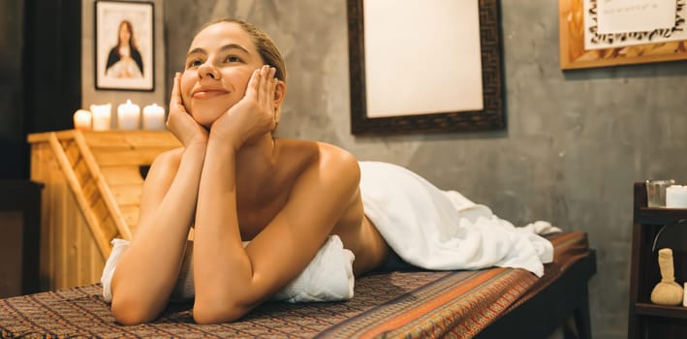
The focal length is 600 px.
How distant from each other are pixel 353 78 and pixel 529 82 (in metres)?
0.91

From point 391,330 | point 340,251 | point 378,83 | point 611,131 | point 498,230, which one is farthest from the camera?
point 378,83

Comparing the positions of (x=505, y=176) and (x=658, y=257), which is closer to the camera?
(x=658, y=257)

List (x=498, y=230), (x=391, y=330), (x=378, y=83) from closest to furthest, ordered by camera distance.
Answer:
(x=391, y=330) → (x=498, y=230) → (x=378, y=83)

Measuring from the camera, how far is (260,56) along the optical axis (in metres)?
1.39

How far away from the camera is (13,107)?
11.0 feet

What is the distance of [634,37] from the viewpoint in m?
2.54

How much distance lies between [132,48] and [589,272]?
2803 mm

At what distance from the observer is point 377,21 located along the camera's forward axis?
10.3 ft

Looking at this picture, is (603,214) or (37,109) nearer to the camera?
(603,214)

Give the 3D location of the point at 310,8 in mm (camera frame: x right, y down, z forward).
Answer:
(-185, -905, 3381)

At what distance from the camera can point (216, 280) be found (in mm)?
1179

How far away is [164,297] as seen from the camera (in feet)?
4.02

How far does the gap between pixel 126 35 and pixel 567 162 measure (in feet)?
8.48

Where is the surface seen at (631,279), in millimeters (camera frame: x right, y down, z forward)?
(990, 378, 2074)

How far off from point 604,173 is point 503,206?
0.46 metres

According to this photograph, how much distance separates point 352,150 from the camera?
10.5 ft

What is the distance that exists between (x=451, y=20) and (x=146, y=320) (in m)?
2.22

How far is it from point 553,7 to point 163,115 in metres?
2.06

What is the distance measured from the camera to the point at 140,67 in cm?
367

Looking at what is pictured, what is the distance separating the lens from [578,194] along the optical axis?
8.76 feet

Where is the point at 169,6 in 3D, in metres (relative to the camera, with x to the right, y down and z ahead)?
(-1.11, -1.04, 3.83)
